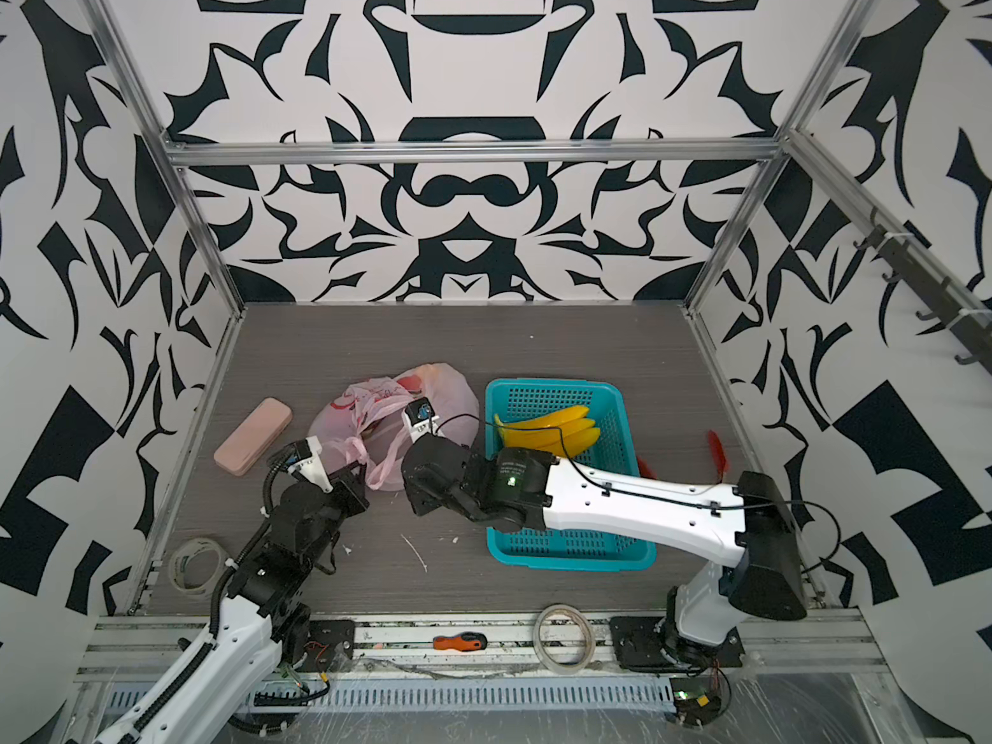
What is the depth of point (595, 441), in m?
0.927
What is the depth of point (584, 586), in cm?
81.2
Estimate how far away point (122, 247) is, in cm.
85.8
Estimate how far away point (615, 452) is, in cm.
90.7
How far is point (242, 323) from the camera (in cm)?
123.6
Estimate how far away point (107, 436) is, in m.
0.819
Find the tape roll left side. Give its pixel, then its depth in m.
(186, 548), 0.814 m
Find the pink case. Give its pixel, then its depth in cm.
(240, 450), 94.4 cm
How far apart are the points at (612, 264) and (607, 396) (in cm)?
40.5
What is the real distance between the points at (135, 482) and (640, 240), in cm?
119.2
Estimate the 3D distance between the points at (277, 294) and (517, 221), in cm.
63.9
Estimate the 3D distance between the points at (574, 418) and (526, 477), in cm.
48.4
